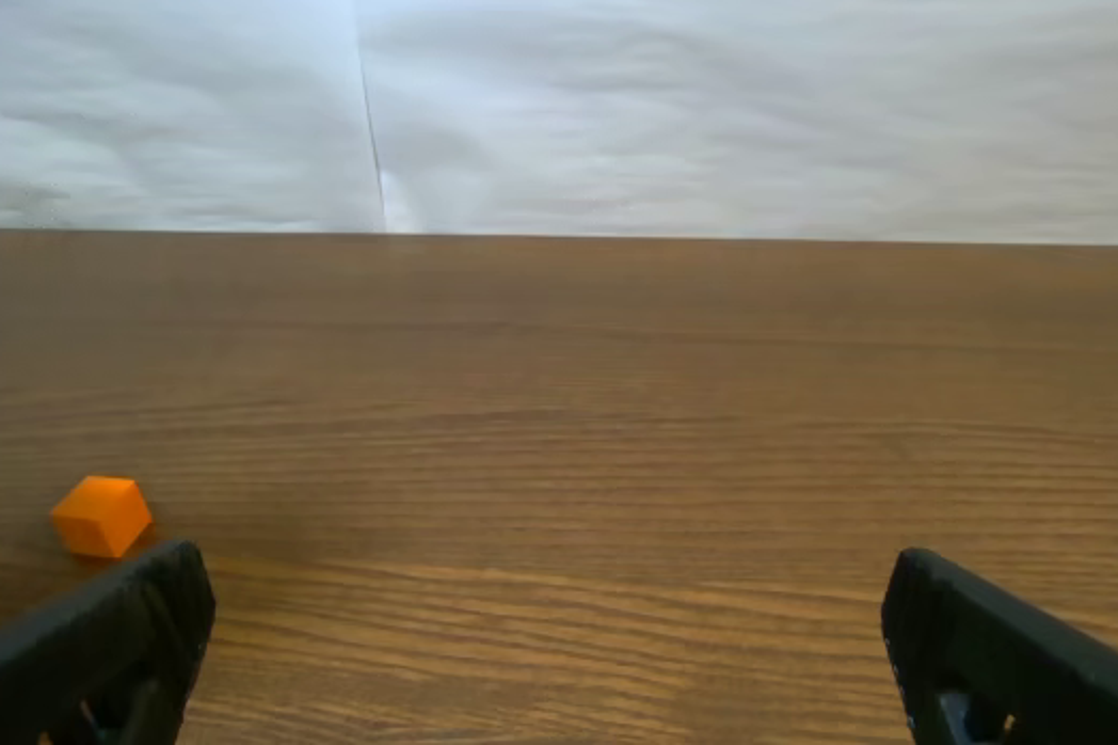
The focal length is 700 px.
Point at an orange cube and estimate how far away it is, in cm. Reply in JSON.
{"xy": [101, 517], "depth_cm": 31.5}
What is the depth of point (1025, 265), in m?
0.554
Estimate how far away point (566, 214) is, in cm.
61.8
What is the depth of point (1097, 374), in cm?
42.8
